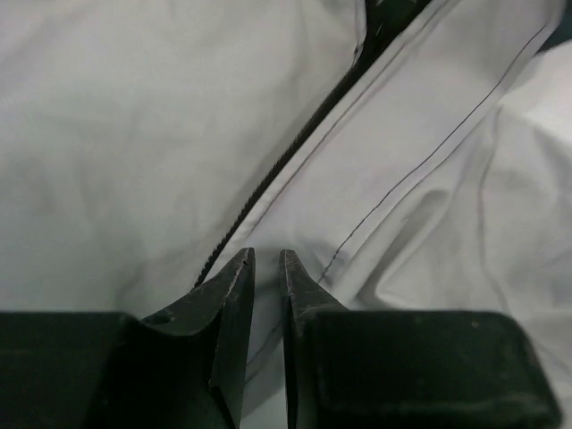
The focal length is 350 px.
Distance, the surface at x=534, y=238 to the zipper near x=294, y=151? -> Around 15.0 centimetres
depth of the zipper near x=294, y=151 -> Around 18.1 centimetres
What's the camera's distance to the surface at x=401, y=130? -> Around 17.4 centimetres
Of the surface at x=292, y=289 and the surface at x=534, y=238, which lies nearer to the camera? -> The surface at x=292, y=289
